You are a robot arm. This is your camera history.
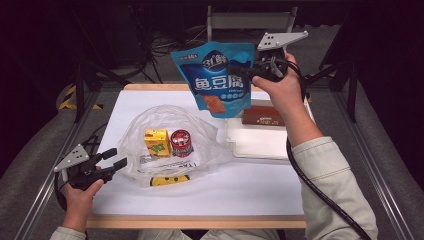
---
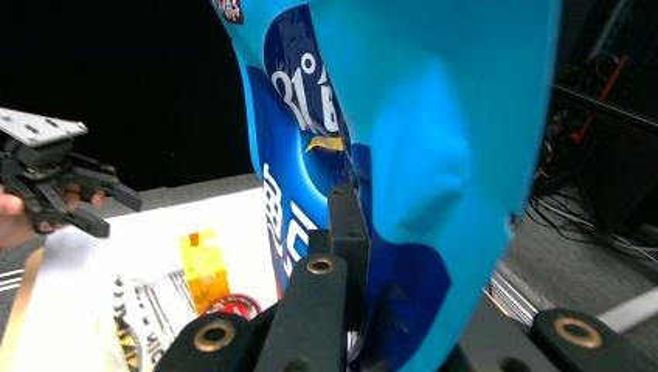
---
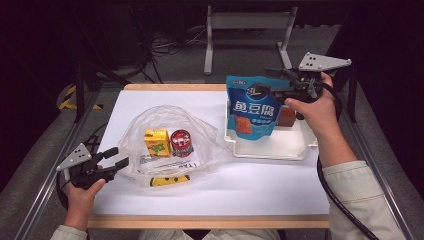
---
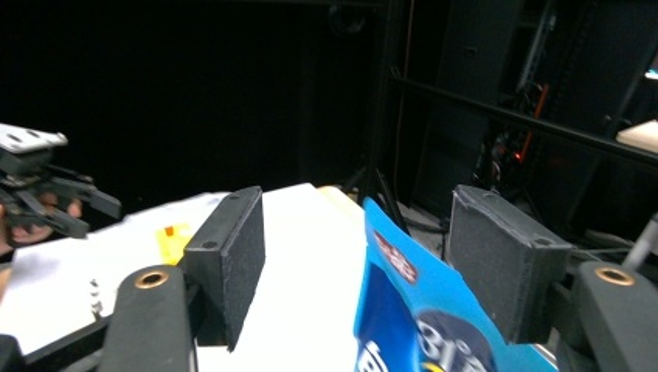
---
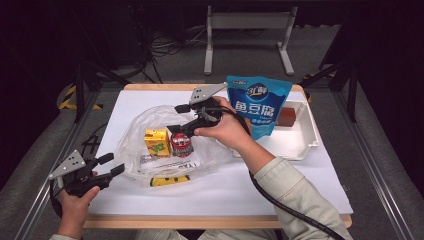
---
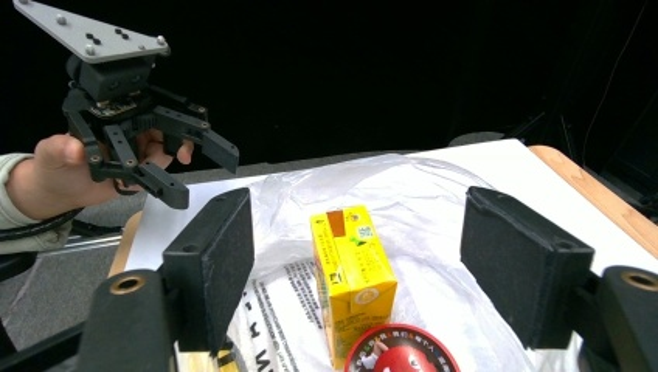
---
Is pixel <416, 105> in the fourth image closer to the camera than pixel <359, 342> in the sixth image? nope
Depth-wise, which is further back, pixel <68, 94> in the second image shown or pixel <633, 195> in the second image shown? pixel <633, 195> in the second image shown
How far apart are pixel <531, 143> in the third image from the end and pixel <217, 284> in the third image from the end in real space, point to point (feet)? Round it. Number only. 7
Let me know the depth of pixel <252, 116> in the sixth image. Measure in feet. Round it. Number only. 4
